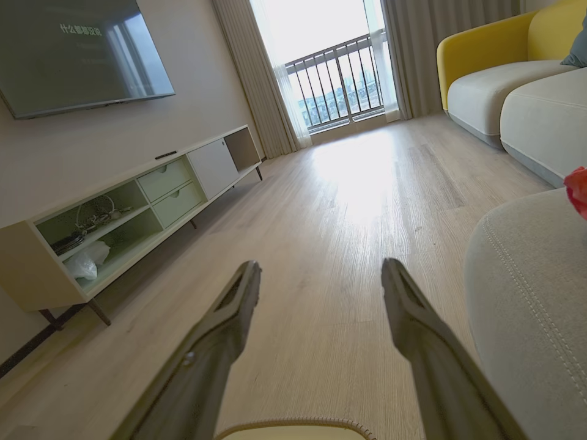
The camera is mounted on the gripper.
does pixel (262, 59) sit closer to the lens than pixel (346, 353) does
Write 1 for yes and 0 for no.
=> 0
Determine whether pixel (316, 379) or pixel (50, 19) is closer to the camera.
=> pixel (316, 379)
What is the range offset of pixel (258, 26) behind pixel (514, 94) (feet)? Leave out the unit.
=> 6.3
Depth estimate for pixel (99, 344), please. Report lengths in feet. Leave out the unit.
=> 3.9
Estimate how far pixel (258, 26) lies from pixel (262, 59) in the physical scene. Report lengths in feet. Leave out the unit.
=> 1.0
